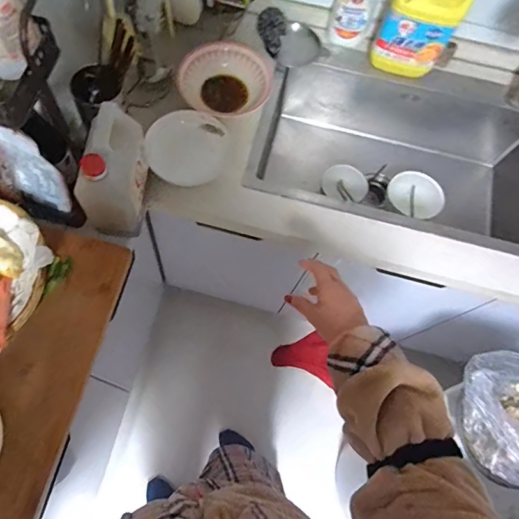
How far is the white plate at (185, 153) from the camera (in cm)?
91.8
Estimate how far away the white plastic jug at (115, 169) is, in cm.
75.0
